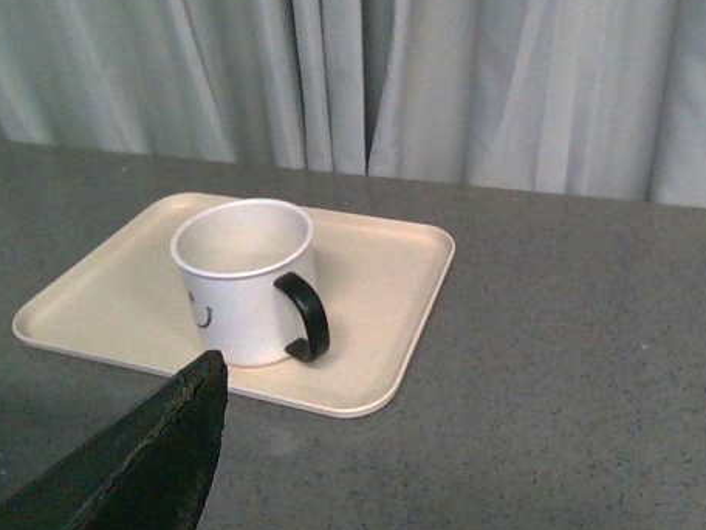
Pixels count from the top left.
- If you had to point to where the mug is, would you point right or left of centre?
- Left
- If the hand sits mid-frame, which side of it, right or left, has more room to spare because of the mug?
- Right
